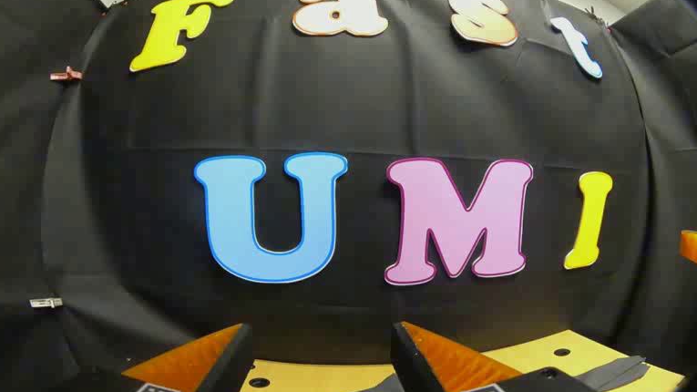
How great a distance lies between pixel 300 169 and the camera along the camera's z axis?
574mm

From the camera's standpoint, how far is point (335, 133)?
58.1 centimetres

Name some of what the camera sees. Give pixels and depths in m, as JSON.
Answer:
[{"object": "yellow table", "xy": [307, 384], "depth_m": 0.577}]

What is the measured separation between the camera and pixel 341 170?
0.581 m

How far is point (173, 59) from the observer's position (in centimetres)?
55.4

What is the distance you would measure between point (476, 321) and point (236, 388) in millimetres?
677

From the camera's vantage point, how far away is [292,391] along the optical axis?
0.540m

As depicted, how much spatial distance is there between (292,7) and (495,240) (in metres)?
0.800

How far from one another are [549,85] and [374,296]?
73.2 centimetres

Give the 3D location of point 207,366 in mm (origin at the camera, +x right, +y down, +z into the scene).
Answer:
(-56, 79, 89)

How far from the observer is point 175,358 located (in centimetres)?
8.9

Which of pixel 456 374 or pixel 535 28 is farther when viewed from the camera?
pixel 535 28

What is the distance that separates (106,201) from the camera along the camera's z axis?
532 mm

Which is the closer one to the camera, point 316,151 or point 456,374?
point 456,374

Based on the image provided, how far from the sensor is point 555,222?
0.576 meters

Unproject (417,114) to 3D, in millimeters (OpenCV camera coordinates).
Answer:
(149, -195, 584)

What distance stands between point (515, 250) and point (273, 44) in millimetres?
772
